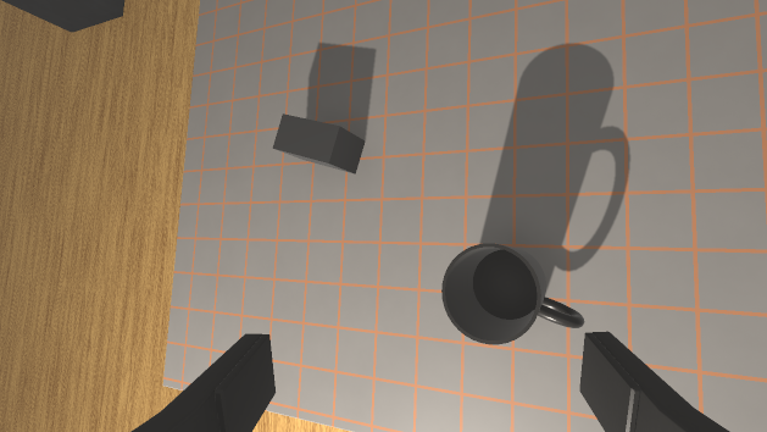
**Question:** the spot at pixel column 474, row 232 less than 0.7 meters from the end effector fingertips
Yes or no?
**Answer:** Yes.

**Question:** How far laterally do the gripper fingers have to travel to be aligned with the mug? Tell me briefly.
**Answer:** That's 0.078 meters to the right.

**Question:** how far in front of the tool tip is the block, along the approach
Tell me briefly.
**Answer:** It's 0.346 meters.

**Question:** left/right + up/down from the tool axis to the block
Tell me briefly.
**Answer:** Just 0.128 meters to the left and 0.060 meters up.

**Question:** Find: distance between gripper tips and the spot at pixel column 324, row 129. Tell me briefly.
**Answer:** That's about 0.375 meters.

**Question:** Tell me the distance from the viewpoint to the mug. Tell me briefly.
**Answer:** 0.382 meters or so.

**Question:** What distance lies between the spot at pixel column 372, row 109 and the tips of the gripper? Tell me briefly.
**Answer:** 0.422 meters in a straight line.

